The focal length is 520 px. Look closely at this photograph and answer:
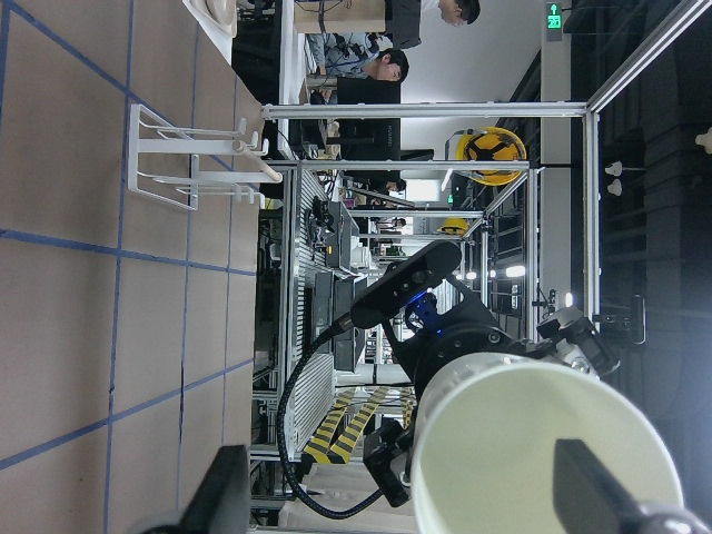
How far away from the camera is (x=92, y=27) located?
0.671m

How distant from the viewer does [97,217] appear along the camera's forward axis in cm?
69.2

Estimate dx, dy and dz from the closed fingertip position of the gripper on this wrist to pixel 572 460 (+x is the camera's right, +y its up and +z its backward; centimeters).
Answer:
(4.3, 0.8, 2.7)

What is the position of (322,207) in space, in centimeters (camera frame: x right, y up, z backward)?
(-17.2, 28.4, -238.3)

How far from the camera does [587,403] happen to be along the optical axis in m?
0.189

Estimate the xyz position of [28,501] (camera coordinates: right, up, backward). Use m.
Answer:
(-0.369, -0.259, -0.572)

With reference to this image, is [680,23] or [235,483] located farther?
[680,23]

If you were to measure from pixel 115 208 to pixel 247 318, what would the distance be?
685 millimetres

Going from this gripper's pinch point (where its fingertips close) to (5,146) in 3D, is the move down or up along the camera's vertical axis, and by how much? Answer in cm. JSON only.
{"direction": "up", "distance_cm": 18.4}

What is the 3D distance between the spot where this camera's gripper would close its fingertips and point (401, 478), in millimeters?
96

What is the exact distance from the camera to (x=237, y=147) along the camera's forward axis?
75.7cm

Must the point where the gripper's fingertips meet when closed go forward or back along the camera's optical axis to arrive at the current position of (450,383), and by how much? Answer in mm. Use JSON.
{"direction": "forward", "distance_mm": 58}

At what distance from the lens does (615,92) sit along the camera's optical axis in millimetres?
1225

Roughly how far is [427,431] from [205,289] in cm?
94.9

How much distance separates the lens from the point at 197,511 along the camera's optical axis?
0.366 ft

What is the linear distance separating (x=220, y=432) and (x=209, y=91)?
0.756 m

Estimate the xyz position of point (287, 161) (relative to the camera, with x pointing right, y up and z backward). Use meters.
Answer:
(-0.286, 0.427, -2.056)

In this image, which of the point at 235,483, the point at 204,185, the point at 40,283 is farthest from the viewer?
the point at 204,185

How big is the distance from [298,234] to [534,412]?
189.6cm

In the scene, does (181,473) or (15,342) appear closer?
(15,342)

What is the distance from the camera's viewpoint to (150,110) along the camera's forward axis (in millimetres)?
826

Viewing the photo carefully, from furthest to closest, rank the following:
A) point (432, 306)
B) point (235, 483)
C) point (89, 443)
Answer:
point (89, 443) → point (432, 306) → point (235, 483)

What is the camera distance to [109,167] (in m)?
0.720

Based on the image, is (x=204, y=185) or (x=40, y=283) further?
(x=204, y=185)

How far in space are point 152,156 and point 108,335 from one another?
11.88 inches

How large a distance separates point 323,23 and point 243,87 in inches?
44.53

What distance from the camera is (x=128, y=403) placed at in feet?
2.575
